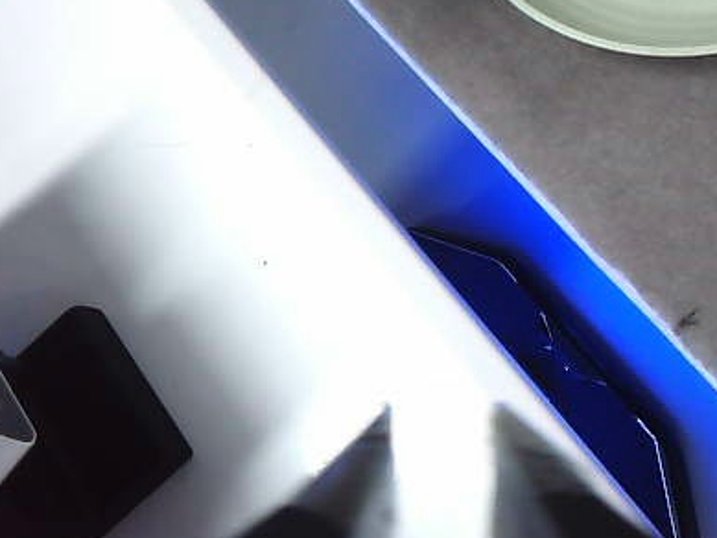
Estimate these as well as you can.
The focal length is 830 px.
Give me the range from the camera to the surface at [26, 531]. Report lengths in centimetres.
about 34.0 cm
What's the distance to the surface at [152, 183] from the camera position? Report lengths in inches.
about 15.4 in
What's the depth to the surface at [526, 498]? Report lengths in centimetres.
about 9.8 cm
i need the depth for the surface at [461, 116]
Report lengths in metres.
about 0.340 m
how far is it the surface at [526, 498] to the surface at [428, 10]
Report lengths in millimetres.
about 289 mm
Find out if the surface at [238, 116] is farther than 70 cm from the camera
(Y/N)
N
